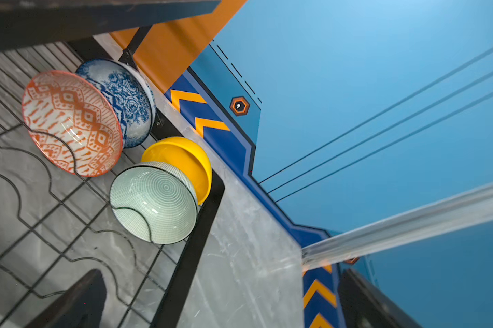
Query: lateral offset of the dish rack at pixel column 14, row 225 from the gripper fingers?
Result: Around 21.3 centimeters left.
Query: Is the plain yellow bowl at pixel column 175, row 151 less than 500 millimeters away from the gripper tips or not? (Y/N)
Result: Y
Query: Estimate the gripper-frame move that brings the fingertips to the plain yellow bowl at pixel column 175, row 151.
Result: Move the gripper 6.8 centimeters left, 6.3 centimeters down and 23.4 centimeters forward.
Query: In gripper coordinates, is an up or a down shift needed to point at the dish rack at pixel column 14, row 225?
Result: In the end effector's frame, pointing straight at the dish rack at pixel column 14, row 225 requires the gripper to move down.
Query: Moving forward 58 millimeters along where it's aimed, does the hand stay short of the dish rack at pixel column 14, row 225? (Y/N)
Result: Y
